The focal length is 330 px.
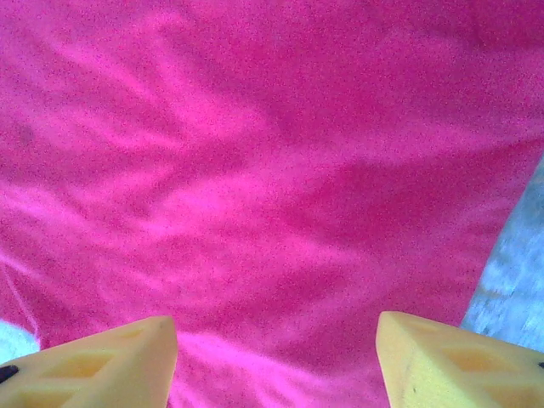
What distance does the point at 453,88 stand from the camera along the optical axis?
12.5 cm

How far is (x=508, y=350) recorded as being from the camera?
0.222 ft

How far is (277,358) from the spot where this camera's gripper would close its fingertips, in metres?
0.081

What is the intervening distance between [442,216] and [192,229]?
11.8cm

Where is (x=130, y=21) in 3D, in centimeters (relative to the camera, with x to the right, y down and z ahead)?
(-7.6, -9.7, 17.5)

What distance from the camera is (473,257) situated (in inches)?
5.08

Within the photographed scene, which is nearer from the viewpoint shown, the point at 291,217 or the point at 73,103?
the point at 291,217

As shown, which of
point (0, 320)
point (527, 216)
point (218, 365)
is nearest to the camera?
point (527, 216)

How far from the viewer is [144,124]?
0.585 feet

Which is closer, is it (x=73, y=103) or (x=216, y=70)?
(x=216, y=70)

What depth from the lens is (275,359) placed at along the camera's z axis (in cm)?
16.4

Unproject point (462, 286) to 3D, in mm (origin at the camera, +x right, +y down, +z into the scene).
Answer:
(76, 33, 131)

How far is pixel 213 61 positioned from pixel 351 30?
2.58 inches

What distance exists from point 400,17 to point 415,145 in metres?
0.050

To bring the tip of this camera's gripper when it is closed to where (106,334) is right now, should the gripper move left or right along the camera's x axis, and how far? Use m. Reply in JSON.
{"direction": "left", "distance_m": 0.041}

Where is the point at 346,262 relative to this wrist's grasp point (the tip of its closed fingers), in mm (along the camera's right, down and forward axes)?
(31, -10, 53)

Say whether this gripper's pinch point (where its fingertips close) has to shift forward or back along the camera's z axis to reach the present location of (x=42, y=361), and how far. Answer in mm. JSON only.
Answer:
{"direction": "back", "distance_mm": 27}

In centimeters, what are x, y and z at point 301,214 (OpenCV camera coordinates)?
(1.3, 0.5, 15.2)

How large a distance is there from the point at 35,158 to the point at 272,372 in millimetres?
197

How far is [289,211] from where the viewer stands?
154 millimetres

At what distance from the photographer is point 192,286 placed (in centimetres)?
17.7

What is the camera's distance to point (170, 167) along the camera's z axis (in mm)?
175

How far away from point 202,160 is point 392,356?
12.3cm

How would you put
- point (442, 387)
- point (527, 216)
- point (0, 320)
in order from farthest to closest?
point (0, 320) > point (527, 216) > point (442, 387)

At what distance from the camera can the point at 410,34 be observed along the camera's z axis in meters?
0.128

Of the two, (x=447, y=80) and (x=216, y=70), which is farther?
(x=216, y=70)
